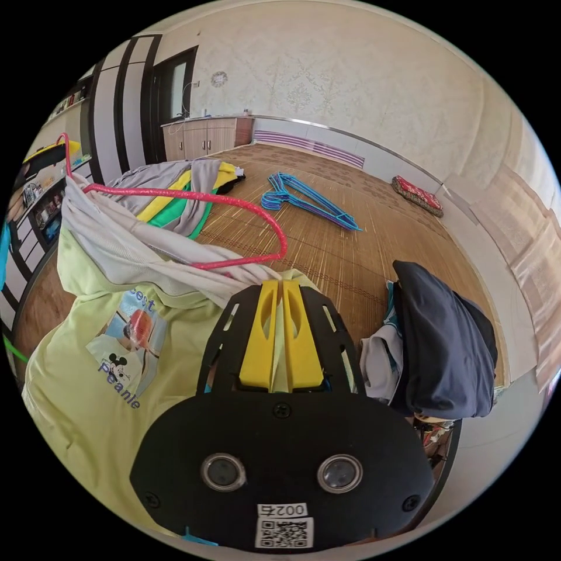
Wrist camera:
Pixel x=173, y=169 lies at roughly 57.6 centimetres from the camera.
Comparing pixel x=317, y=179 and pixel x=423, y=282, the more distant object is pixel x=317, y=179.
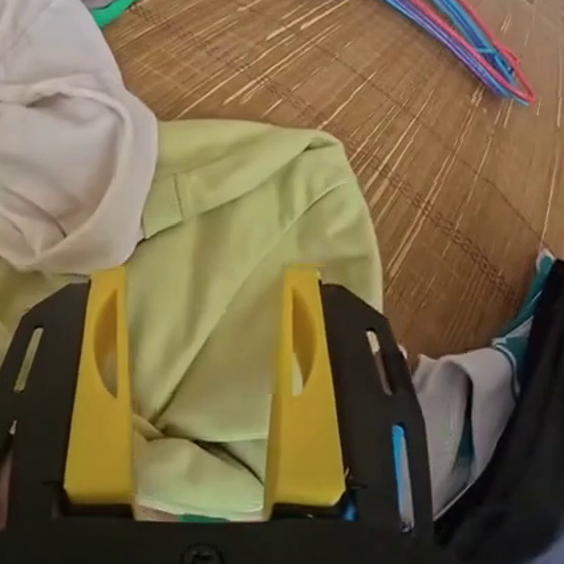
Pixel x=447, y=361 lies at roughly 25.4 centimetres from the camera.
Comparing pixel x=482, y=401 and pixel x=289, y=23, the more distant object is pixel x=289, y=23.
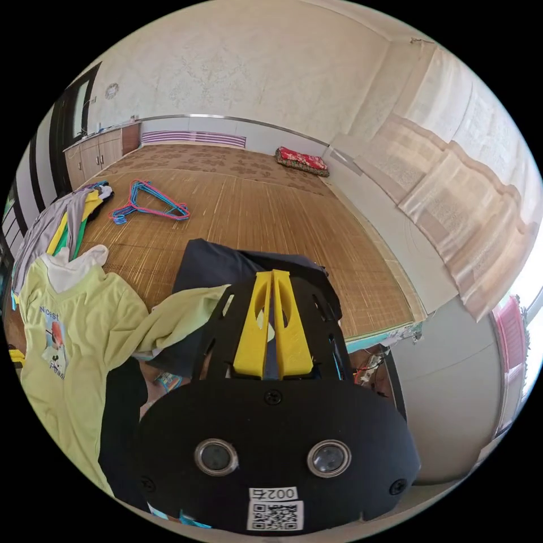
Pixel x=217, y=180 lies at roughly 90.9 centimetres from the camera.
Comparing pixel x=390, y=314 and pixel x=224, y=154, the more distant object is pixel x=224, y=154.
